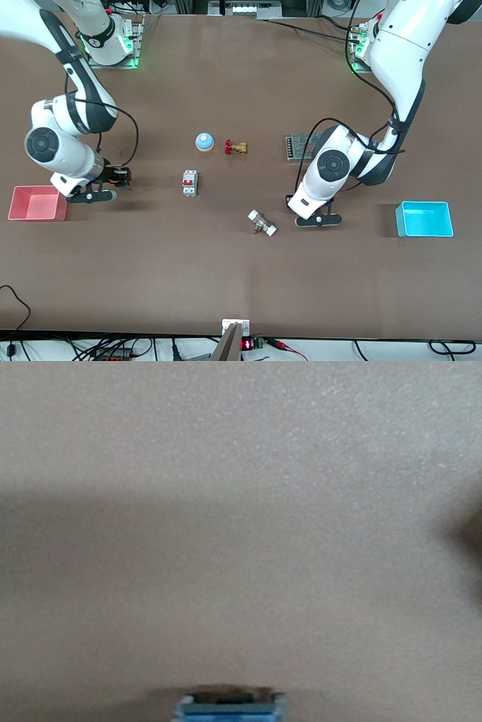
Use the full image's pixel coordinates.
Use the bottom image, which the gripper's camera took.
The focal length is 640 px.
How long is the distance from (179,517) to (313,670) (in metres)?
0.063

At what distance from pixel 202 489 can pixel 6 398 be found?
6.3 centimetres

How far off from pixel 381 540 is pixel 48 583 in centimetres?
10.2

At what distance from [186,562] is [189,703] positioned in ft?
0.136

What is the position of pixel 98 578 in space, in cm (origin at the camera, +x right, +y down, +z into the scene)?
(-4.3, 1.1, 19.2)

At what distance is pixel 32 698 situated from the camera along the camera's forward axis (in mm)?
194

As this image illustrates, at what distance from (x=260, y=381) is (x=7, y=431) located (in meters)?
0.076

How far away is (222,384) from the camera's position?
188mm

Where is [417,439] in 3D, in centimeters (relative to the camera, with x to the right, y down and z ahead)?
(5.3, -3.0, 19.6)

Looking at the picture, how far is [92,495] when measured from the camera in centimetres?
18.8

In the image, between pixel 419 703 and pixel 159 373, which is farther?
pixel 419 703

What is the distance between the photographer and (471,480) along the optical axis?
19.9 cm

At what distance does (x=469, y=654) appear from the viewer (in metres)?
0.206

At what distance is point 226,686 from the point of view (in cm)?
19.8

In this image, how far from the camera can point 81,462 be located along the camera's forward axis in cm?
18.7

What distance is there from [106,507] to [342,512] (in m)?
0.071

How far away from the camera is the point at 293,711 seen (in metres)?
0.203

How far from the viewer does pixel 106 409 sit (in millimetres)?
186

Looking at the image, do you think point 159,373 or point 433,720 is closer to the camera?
point 159,373

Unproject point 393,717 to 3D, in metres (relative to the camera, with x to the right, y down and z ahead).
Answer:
(0.048, 0.056, 0.206)
